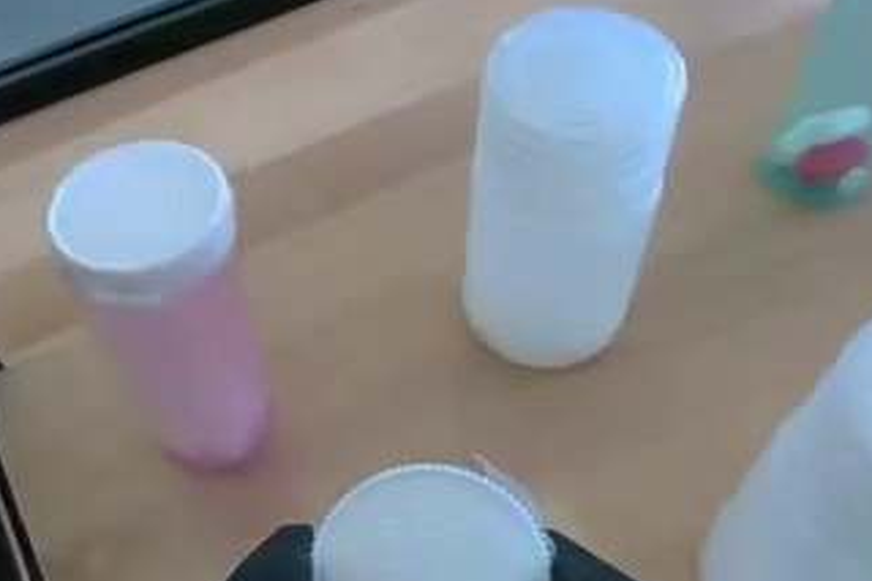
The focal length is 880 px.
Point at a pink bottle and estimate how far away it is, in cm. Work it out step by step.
Pixel: (145, 222)
Edge pixels: (90, 321), (240, 293)
Size in the image = √((240 - 90)² + (321 - 293)²) = 153 px
True size ≈ 2.3 cm
Distance from the camera = focal length · true size / size in the image = 880 · 2.3 / 153 = 13.2 cm
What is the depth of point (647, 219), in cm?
15.3
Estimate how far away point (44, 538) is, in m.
0.167
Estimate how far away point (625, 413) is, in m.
0.173
